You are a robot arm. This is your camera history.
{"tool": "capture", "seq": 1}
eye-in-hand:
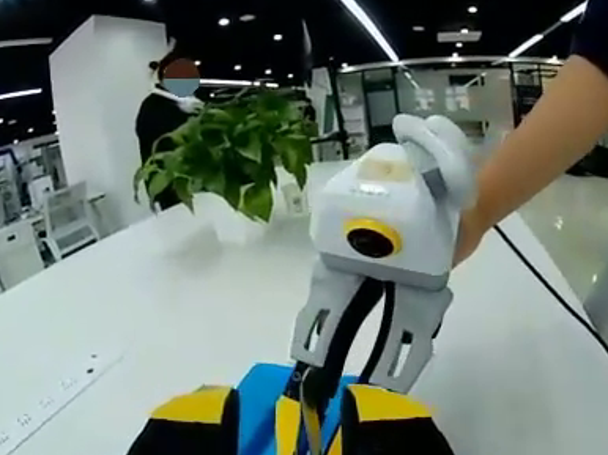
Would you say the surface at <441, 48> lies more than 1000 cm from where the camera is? no
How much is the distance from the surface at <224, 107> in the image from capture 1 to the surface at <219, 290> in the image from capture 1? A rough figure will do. 40 cm
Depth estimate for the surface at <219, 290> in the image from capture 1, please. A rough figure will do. 51 cm
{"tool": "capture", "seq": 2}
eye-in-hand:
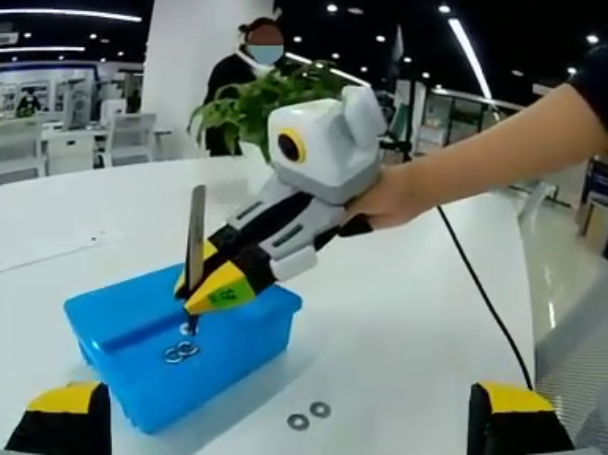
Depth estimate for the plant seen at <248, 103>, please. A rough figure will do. 70 cm
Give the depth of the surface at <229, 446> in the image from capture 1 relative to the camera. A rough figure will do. 8 cm
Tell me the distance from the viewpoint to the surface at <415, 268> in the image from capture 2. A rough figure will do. 50 cm
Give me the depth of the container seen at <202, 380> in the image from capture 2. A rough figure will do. 20 cm
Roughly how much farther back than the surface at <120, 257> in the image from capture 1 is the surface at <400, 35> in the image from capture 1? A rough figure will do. 412 cm
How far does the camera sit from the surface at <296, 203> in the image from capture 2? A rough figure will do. 27 cm
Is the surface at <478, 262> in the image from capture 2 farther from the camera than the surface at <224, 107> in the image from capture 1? no
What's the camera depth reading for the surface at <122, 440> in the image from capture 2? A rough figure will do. 16 cm
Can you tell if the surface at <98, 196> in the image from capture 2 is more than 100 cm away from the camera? no
